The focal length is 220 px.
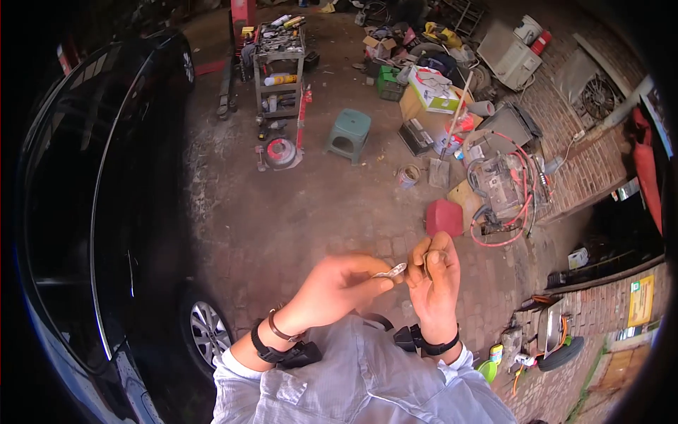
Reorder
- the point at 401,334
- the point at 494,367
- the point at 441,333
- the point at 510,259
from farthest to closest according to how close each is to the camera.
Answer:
the point at 510,259 → the point at 494,367 → the point at 401,334 → the point at 441,333

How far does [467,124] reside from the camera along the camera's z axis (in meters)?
1.706

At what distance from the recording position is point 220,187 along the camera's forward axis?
5.097 ft

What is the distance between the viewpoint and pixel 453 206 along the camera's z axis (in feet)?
5.297

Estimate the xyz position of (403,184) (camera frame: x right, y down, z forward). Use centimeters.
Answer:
(47.3, -23.3, 182.1)

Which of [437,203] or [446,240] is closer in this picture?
[446,240]

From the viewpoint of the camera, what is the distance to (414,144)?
1.947 metres

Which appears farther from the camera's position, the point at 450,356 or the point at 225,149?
the point at 225,149

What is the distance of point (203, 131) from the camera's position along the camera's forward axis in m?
1.656

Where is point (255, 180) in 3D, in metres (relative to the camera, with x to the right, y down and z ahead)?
(-0.734, -0.249, 1.605)

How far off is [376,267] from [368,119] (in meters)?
1.548

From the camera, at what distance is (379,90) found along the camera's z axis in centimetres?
220.4

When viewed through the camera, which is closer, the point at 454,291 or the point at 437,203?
the point at 454,291

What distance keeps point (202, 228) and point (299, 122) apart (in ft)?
3.519

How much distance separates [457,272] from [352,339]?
0.204 m

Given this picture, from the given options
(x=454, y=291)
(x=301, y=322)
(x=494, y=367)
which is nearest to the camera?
(x=301, y=322)

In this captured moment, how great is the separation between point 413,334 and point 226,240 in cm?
149.2

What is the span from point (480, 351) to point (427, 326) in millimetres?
2132

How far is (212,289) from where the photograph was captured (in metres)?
1.268

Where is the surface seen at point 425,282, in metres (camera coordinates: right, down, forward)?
(0.108, 0.097, 0.278)

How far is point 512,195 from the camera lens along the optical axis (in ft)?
3.691

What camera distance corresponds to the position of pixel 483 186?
1.369 meters

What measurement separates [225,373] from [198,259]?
140.9 cm
